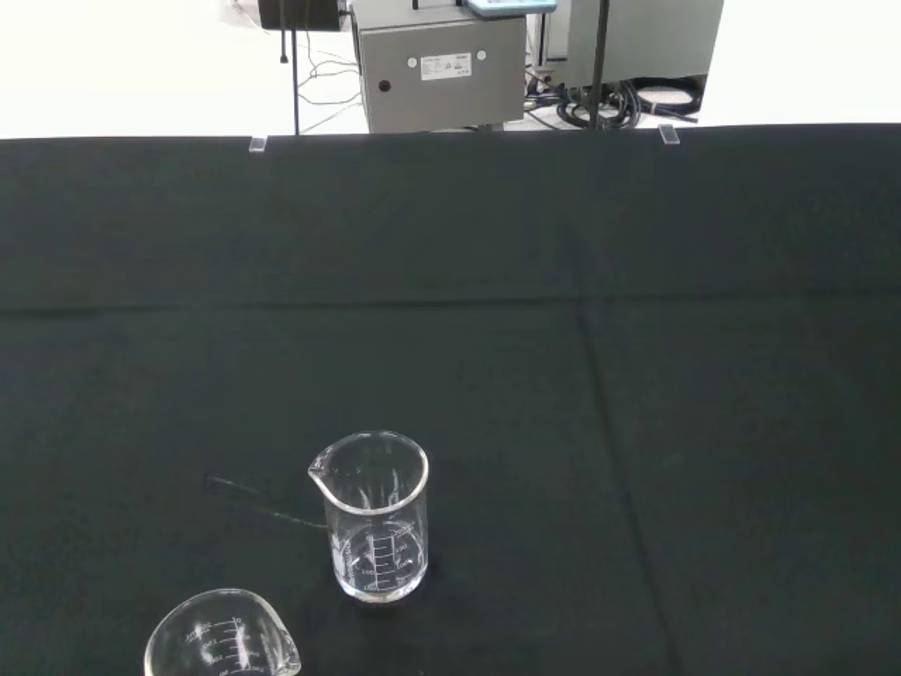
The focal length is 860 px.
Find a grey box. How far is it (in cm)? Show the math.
Position in the image: (438, 64)
Opposite edges: (361, 66), (523, 66)
Apparent size = 523 - 361 = 162 px
Real size ≈ 37.3 cm
Depth = focal length · real size / apparent size = 860 · 37.3 / 162 = 198.0 cm
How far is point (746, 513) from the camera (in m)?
0.62
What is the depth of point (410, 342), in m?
0.76
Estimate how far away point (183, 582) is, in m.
0.58
